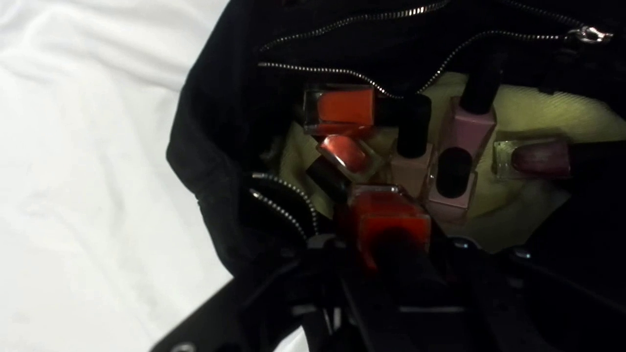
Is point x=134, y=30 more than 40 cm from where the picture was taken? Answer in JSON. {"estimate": false}
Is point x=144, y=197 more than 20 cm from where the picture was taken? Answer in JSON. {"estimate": true}
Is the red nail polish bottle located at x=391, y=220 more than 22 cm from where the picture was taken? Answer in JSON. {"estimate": false}
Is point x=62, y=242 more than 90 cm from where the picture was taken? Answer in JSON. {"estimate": false}
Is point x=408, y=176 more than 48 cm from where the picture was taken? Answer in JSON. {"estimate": false}
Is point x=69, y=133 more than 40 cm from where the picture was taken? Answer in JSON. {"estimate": false}
